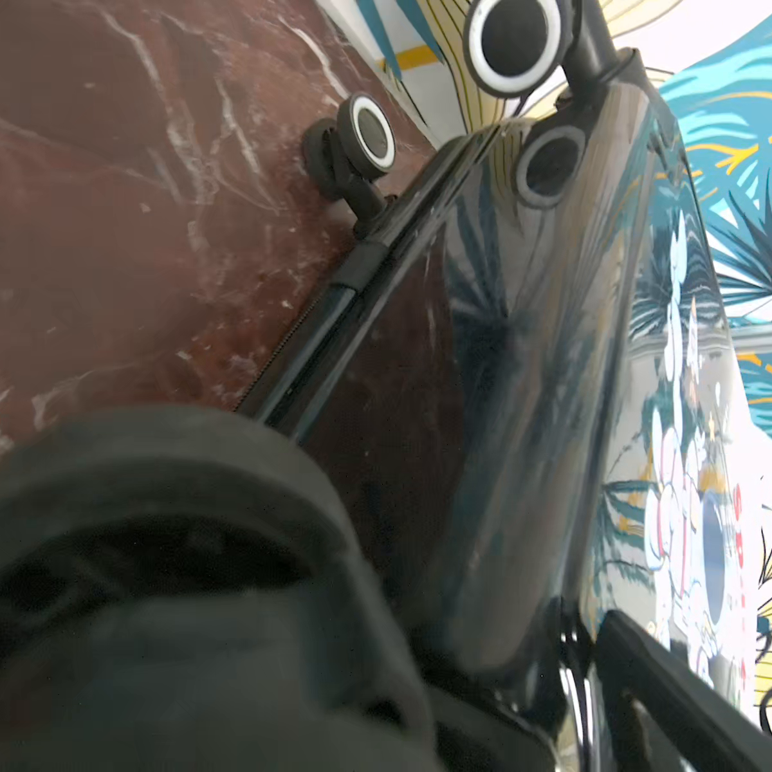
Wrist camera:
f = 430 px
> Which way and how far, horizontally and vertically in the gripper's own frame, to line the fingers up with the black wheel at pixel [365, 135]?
0.4 inches to the left, then 3.8 inches up
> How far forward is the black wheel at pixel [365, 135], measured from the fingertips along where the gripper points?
11.7 inches
